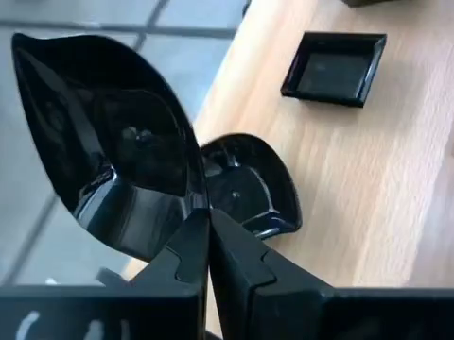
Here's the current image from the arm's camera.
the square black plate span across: 6 cm
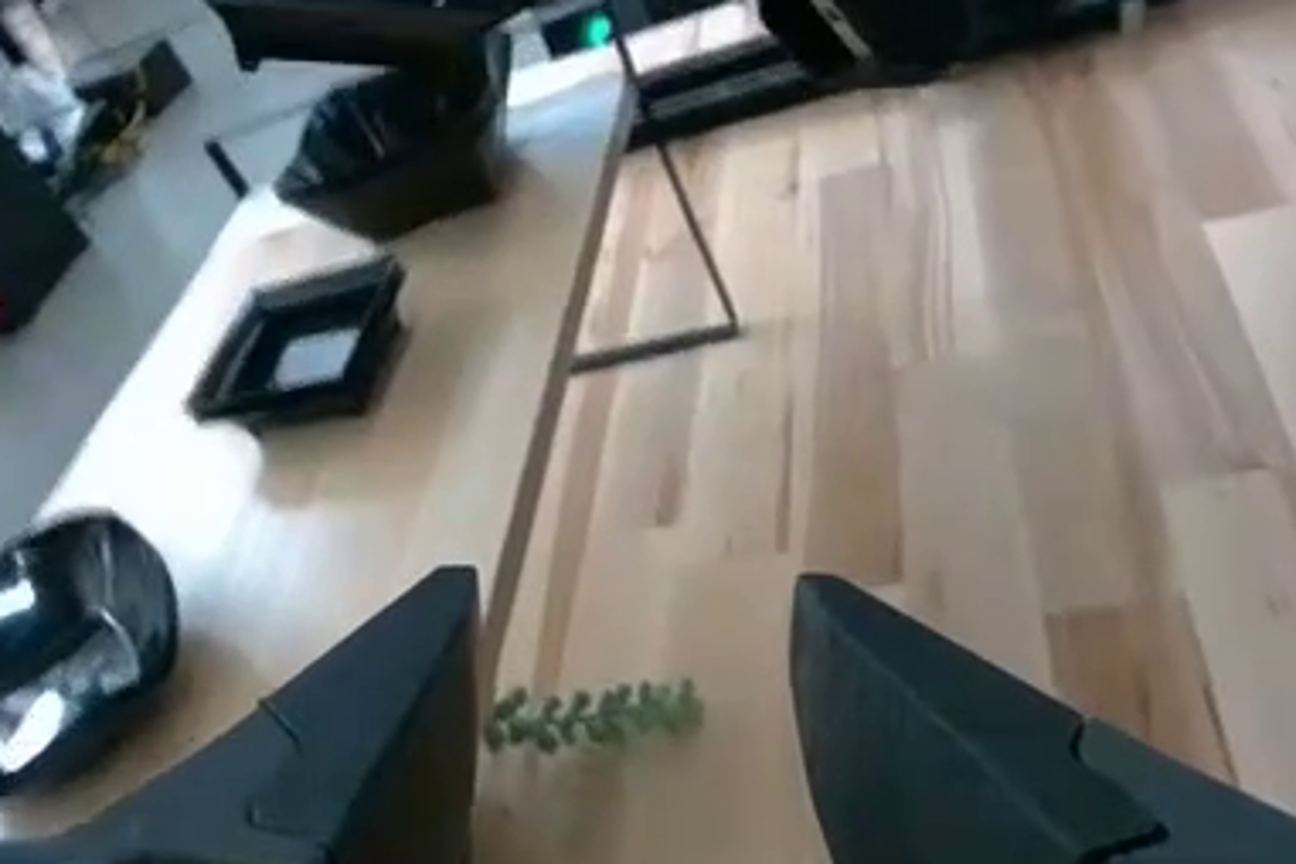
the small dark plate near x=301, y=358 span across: 7 cm
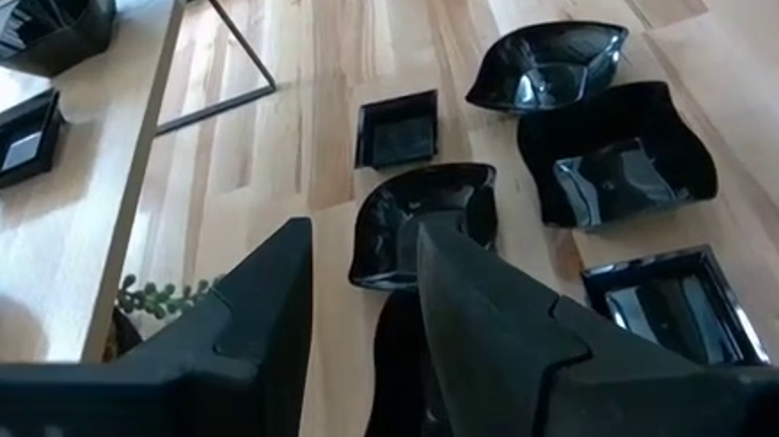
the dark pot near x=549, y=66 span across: 9 cm
